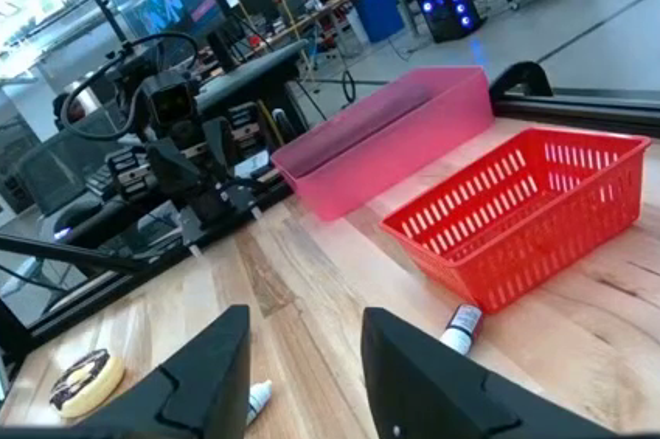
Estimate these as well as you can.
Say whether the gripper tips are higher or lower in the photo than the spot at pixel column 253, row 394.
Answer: Higher.
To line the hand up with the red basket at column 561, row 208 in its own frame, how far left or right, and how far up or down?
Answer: Right 180 mm, then down 35 mm.
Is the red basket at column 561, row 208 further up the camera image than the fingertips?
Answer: Yes.
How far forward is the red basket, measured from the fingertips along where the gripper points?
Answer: 209 mm.
